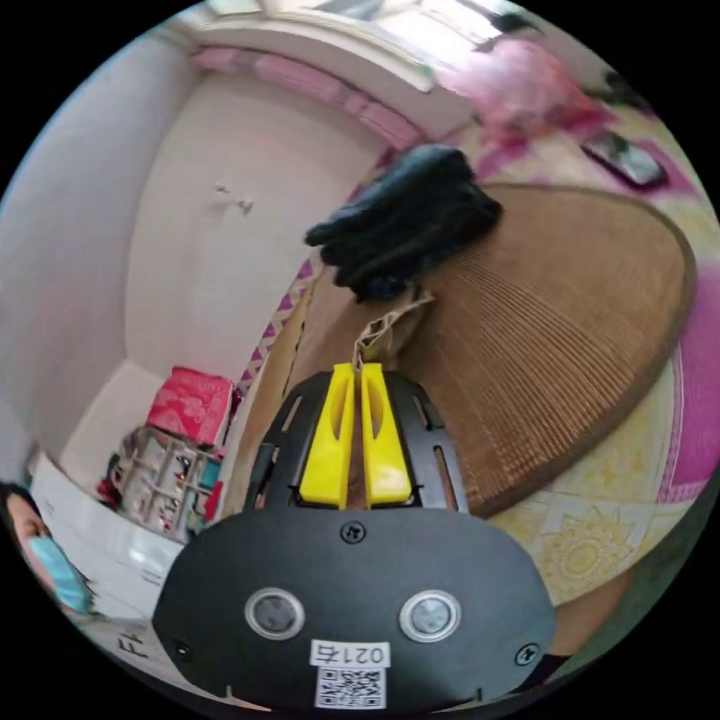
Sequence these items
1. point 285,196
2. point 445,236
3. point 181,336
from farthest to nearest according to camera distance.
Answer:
point 181,336 > point 285,196 > point 445,236

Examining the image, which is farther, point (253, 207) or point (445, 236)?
point (253, 207)

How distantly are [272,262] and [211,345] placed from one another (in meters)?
1.346

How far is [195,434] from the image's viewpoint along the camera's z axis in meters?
2.104

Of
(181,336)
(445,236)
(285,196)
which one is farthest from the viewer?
(181,336)

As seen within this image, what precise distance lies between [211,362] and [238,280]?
1228mm

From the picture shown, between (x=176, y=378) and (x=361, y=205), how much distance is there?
127.59 inches

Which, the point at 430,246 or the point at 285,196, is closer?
the point at 430,246

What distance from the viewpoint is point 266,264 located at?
1.897m

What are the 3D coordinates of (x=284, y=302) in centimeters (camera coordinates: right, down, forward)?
(-76.4, -57.7, 211.0)

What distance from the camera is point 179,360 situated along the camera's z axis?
8.068 feet

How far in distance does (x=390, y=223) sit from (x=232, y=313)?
2307mm

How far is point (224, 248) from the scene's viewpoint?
5.771 ft

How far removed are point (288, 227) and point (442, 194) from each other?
1843 millimetres

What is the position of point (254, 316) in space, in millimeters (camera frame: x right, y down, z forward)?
(-1141, -477, 2197)

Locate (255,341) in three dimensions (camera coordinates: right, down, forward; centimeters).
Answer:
(-120.2, -21.7, 237.4)

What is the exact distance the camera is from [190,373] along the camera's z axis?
251.3 cm

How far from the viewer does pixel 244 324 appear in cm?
225.1

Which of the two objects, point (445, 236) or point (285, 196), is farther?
point (285, 196)

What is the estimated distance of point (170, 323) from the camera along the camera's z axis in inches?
84.14

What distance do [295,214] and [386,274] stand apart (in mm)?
1724

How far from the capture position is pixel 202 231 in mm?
1617

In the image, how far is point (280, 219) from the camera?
166.7cm
